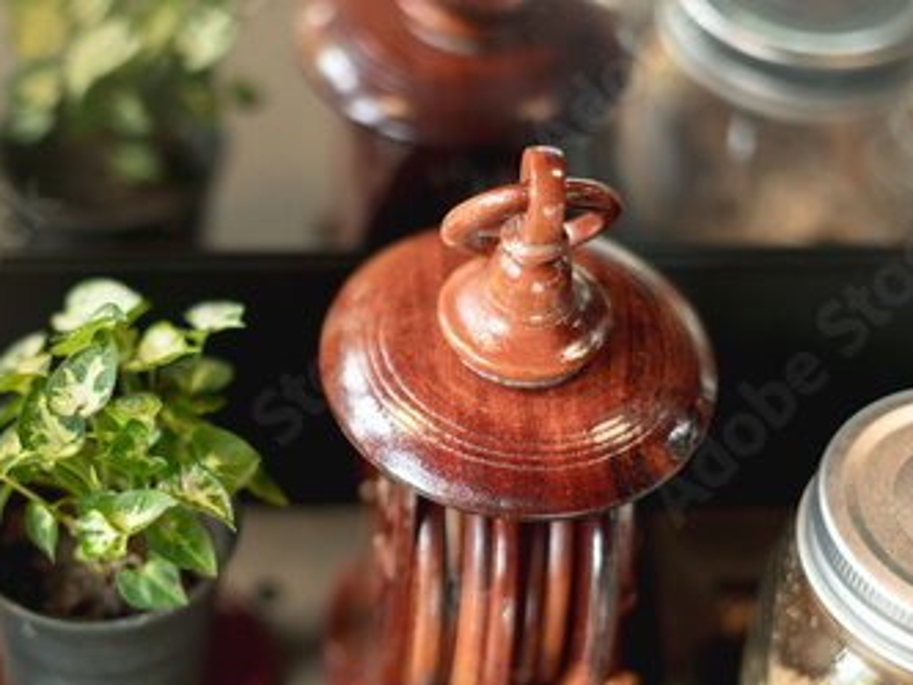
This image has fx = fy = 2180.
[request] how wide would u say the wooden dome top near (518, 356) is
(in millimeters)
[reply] It measures about 107 mm.
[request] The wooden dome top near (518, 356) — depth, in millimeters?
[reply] It's about 593 mm away.
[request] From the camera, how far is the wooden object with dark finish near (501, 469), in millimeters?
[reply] Its depth is about 588 mm.
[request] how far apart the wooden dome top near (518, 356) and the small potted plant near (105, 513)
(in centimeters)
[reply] It's about 12.4 cm.
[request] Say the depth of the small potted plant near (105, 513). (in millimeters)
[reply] Estimated at 616 mm.
